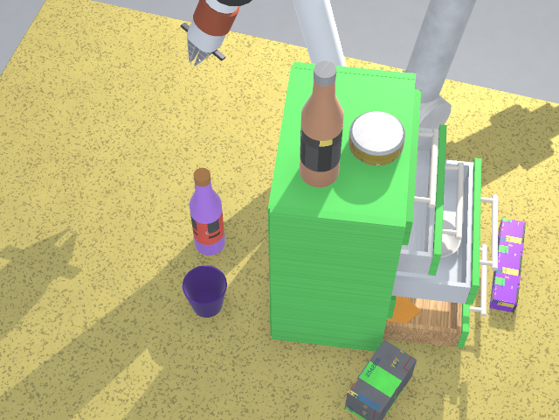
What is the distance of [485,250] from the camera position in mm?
1822

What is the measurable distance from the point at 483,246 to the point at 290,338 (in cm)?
40.9

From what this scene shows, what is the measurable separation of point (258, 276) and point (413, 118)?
0.491 metres

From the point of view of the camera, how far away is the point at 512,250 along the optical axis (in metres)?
1.843

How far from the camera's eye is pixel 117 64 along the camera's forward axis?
7.056 feet

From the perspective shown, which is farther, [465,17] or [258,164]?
[258,164]

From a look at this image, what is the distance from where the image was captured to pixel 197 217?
1770 millimetres

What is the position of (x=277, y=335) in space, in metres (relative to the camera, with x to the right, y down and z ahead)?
(-0.004, 0.231, 1.764)

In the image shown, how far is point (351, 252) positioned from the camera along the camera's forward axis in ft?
4.870

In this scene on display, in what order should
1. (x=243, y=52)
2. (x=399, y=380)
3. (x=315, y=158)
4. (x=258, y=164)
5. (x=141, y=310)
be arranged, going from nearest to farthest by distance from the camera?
(x=315, y=158)
(x=399, y=380)
(x=141, y=310)
(x=258, y=164)
(x=243, y=52)

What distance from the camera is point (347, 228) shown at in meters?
1.429

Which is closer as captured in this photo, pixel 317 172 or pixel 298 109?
pixel 317 172

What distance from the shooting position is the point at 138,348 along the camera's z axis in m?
1.770

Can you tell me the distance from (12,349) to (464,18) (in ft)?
3.325

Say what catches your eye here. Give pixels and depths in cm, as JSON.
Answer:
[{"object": "can", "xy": [376, 138], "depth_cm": 145.0}, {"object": "bottle", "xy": [321, 129], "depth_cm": 132.8}]

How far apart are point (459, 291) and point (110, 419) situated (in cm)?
65.1

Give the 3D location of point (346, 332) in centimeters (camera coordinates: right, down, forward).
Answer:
(12.0, 21.8, 171.6)

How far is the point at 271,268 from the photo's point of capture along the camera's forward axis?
5.112 ft
